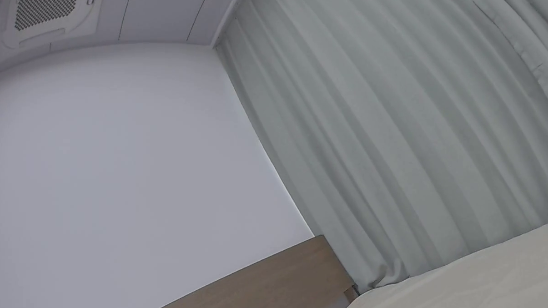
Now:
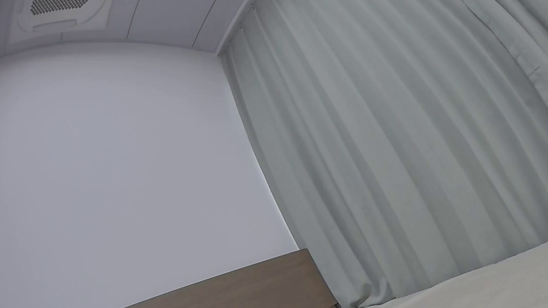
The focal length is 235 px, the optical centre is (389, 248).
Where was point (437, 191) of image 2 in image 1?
[447, 178]
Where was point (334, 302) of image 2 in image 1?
[352, 283]
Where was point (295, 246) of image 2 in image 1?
[310, 232]
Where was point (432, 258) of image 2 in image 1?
[443, 239]
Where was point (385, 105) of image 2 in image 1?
[395, 97]
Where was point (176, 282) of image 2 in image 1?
[203, 278]
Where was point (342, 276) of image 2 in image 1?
[359, 259]
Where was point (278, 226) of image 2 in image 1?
[291, 214]
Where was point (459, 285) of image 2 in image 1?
[471, 263]
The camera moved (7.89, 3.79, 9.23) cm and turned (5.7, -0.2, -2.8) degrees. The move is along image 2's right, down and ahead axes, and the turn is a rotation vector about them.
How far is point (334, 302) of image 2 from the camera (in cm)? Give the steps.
Same point in image 1: (352, 283)
Lens distortion: small
Corrected for the turn = (352, 283) rotated by (-5.7, 0.2, 2.8) degrees = (350, 305)
Parallax in x = 350 - 334 = 16 px
Pixels from centre = 350 - 389 = -39 px
Depth = (focal length × move right - pixels from centre × move ahead) / parallax = (235 × 7.89 - (-39) × 9.23) / 16 = (1854.15 - (-359.97)) / 16 = 2214.12 / 16 = 138.4 cm
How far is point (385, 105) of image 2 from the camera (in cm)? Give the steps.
Same point in image 1: (395, 97)
Lens distortion: too large to triangulate
Depth by eye ≈ 96.4 cm
